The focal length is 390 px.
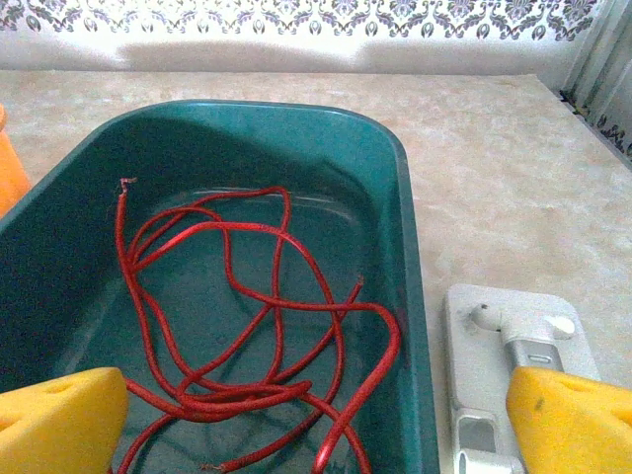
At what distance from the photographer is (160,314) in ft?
0.64

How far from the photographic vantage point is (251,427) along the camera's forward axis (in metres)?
0.16

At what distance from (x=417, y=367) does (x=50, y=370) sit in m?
0.16

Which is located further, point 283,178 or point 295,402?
point 283,178

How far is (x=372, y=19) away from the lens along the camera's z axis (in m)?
0.40

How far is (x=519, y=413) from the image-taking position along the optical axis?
0.09 meters

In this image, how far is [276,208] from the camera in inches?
9.83

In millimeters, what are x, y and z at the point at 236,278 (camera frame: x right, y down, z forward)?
(-44, 21, 213)

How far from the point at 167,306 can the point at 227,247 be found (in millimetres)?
48

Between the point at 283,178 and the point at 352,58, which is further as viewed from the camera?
the point at 352,58

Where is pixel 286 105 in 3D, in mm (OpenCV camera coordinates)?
(-17, -80, 227)

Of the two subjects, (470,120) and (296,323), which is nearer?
(296,323)

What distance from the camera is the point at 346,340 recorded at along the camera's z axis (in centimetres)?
18.5

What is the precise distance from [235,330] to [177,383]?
3.5 cm

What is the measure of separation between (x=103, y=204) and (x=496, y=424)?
0.699 ft

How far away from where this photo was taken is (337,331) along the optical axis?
0.611 ft

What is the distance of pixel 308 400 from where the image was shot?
0.456 ft

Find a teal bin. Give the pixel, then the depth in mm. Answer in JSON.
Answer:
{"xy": [410, 296], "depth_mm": 129}
